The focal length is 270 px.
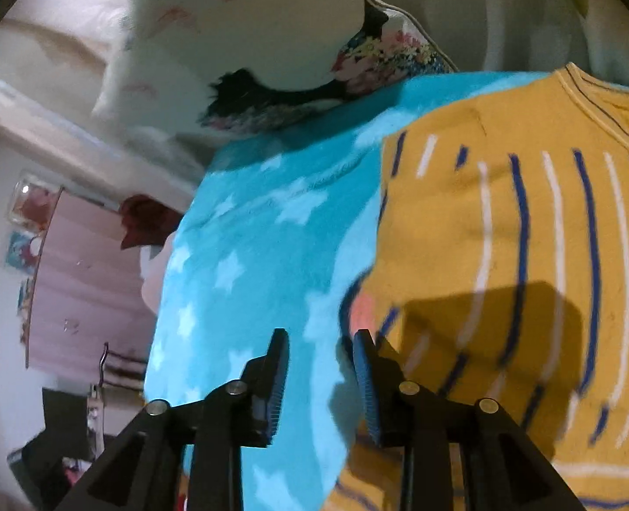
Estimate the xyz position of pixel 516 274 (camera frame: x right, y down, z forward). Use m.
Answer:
(0.097, 0.008, 0.102)

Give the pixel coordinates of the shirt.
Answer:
(520,250)

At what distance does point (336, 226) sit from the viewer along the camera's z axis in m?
0.219

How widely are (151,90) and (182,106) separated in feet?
0.135

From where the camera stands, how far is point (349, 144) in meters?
0.236

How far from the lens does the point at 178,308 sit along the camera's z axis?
0.370m

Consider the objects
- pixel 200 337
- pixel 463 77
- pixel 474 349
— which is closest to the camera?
pixel 474 349

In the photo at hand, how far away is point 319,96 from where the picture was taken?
0.219m

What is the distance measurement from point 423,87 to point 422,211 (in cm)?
14.5

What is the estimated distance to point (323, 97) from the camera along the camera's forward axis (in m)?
0.220

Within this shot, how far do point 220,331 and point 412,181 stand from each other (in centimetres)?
25.1

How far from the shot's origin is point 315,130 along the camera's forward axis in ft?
0.893

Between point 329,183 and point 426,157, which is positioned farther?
point 329,183

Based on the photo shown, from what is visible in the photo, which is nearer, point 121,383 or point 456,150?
point 456,150

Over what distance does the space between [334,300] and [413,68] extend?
0.222 m

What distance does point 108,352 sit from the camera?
101.0 cm

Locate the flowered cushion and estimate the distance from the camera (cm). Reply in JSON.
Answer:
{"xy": [280, 53], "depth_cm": 16.0}

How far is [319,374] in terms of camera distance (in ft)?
0.614

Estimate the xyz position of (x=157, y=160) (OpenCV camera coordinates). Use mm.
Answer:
(-285, -175, 406)

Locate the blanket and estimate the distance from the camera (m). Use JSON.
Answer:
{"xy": [245, 271], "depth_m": 0.283}
